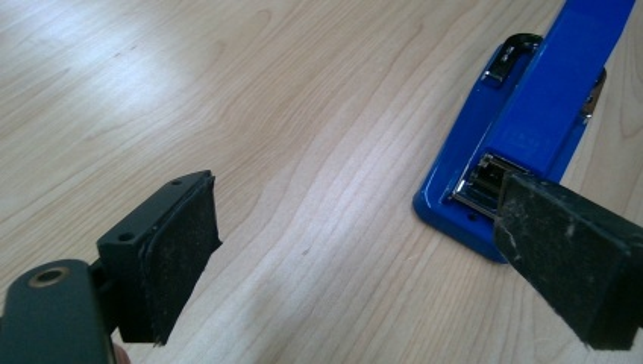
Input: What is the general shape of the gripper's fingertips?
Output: Blocky, with angled edges
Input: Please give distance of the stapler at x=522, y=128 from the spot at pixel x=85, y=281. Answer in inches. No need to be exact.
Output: It comes to 6 inches.
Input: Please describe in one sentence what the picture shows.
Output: A blue stapler rests on a light surface with a wood-grain pattern, with two black gripper fingers visible in the foreground.
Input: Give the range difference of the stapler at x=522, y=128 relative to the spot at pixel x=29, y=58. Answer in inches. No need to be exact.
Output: -3 inches.
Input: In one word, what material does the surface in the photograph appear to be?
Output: Wood
